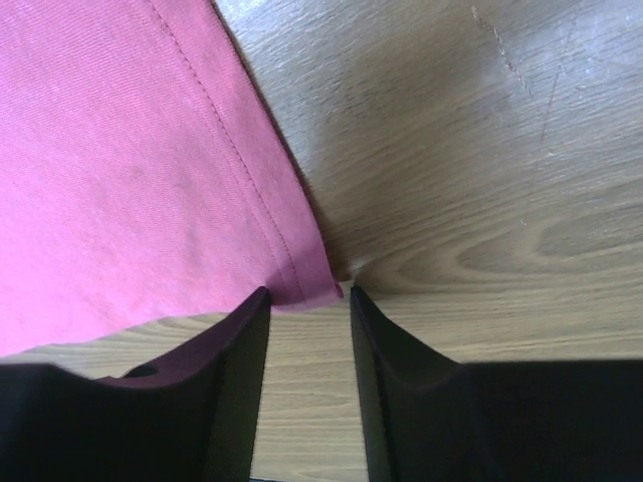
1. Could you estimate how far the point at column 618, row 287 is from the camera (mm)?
120
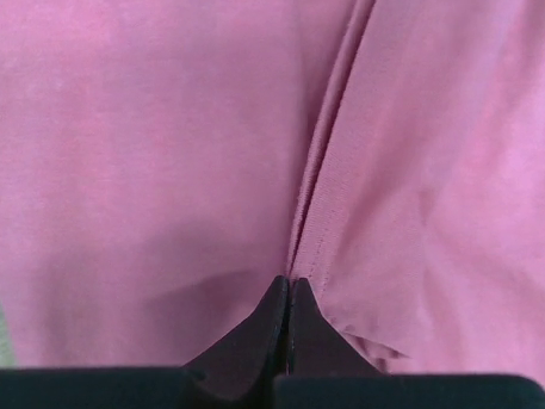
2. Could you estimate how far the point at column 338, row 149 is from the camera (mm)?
164
